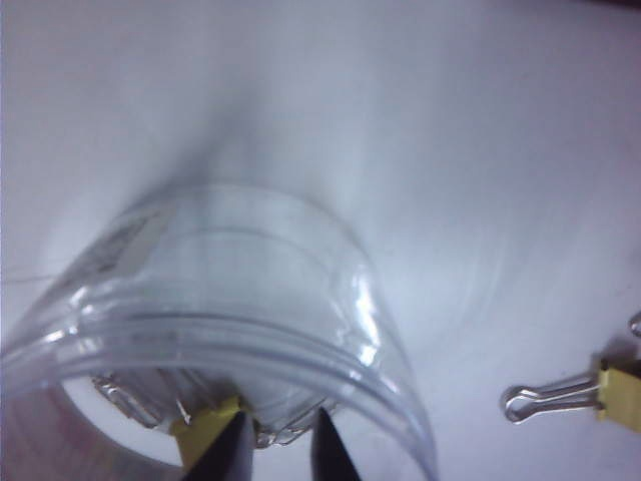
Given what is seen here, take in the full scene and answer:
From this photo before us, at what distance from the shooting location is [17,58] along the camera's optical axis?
0.104 meters

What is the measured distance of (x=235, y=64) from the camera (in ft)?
0.353

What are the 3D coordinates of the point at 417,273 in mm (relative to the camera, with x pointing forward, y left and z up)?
(137, -27, -9)

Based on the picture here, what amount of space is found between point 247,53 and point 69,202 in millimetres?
61

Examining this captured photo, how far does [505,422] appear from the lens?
0.170 m

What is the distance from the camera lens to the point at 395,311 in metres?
0.143

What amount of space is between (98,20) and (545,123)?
0.111 metres

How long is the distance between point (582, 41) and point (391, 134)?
51 mm

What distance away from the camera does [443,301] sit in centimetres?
14.3

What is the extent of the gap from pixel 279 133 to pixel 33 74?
2.28 inches

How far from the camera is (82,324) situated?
13.2 cm

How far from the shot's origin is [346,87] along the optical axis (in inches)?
4.40

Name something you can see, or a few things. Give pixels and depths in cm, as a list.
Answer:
- yellow clip (205, 426): 15.0 cm

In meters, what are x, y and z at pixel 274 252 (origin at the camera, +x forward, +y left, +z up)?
(0.132, 0.016, -0.003)

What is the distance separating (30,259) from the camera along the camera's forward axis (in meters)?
0.126

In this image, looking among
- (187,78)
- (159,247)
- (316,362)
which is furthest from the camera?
(316,362)

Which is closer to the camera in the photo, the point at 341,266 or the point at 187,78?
the point at 187,78
